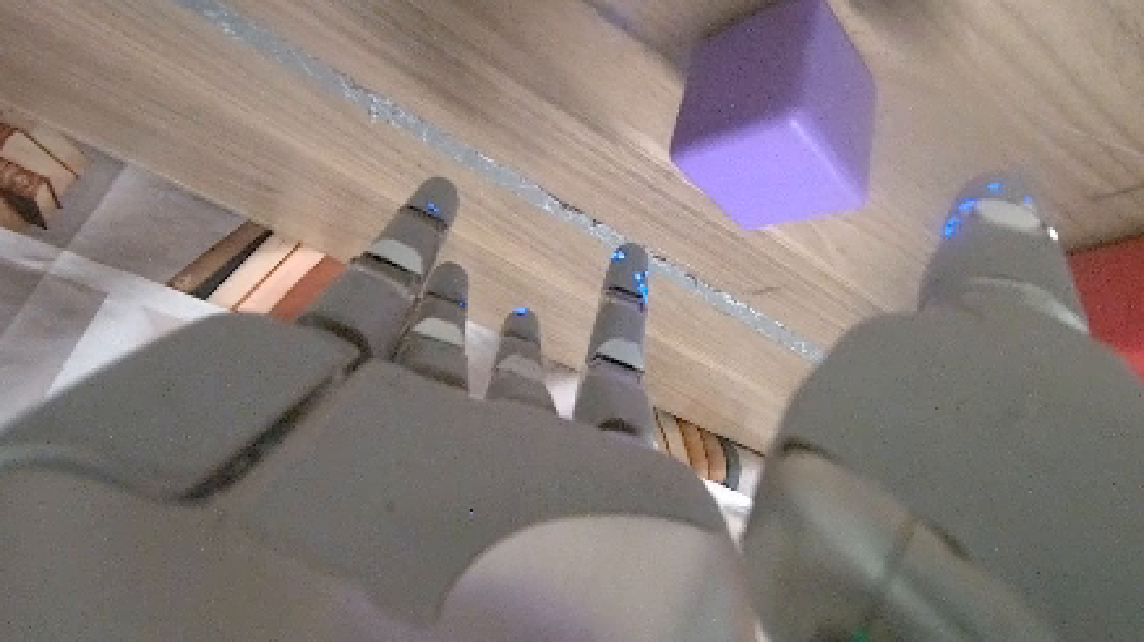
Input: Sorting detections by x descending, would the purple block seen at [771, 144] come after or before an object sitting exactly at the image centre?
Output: Before
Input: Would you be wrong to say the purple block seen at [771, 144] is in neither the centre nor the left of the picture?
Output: No
